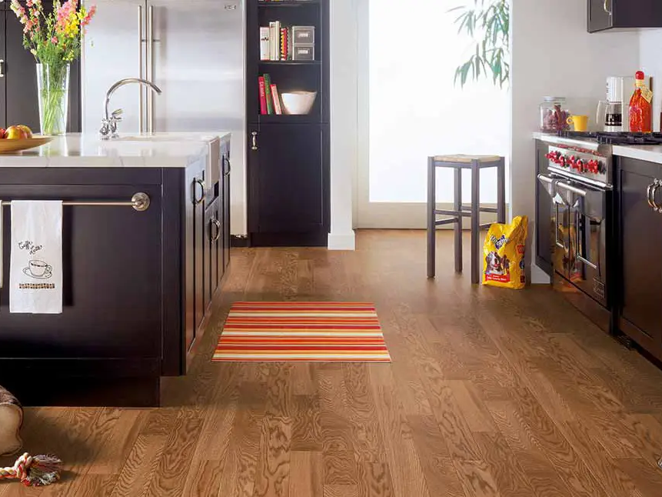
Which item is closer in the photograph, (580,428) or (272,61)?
(580,428)

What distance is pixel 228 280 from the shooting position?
5947mm

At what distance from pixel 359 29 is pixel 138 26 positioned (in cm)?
187

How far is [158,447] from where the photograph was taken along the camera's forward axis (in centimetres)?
298

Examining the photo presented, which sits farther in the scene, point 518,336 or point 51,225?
point 518,336

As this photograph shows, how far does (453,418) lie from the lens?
3.26 metres

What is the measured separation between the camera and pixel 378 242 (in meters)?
7.46

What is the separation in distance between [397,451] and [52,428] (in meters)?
1.08

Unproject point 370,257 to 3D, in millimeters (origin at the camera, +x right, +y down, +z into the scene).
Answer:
(268, 59, 6782)

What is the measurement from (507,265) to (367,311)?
1.04 m

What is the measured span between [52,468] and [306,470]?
688 mm

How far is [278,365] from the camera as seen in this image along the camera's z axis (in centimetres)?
397

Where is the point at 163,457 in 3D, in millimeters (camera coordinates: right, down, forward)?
(-477, 595, 2888)

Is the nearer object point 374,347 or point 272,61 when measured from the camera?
point 374,347

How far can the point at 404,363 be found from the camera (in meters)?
3.98

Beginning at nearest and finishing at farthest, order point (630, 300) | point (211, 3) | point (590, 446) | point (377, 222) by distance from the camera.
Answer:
point (590, 446), point (630, 300), point (211, 3), point (377, 222)

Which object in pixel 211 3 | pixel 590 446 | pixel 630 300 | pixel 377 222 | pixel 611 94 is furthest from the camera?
pixel 377 222

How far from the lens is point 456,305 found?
5.13 m

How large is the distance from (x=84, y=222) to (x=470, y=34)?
17.5ft

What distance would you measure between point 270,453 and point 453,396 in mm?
846

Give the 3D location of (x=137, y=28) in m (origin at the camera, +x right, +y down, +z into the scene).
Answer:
(-1.33, -1.51, 6.99)

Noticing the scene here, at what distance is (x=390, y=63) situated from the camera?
8.07 meters

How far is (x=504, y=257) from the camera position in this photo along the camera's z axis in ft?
18.6
